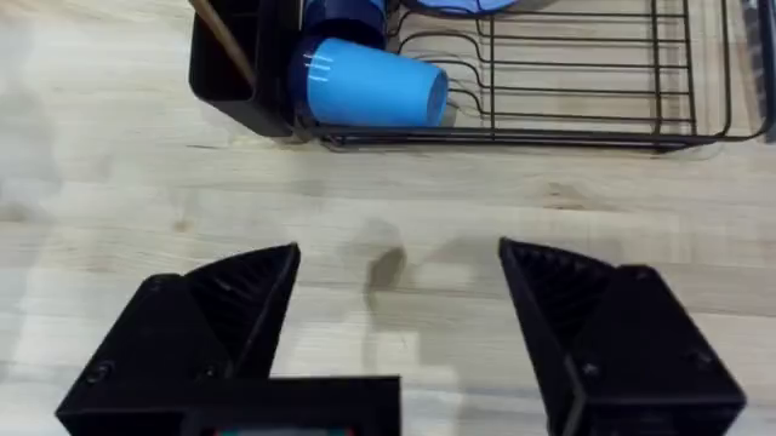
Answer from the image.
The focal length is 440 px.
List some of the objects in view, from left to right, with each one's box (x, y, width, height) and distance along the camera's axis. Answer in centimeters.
1. wooden stick: [189, 0, 68, 88], 36.0 cm
2. black utensil holder: [189, 0, 110, 138], 34.5 cm
3. light blue cup: [289, 39, 160, 88], 36.1 cm
4. black wire dish rack: [301, 0, 475, 151], 44.8 cm

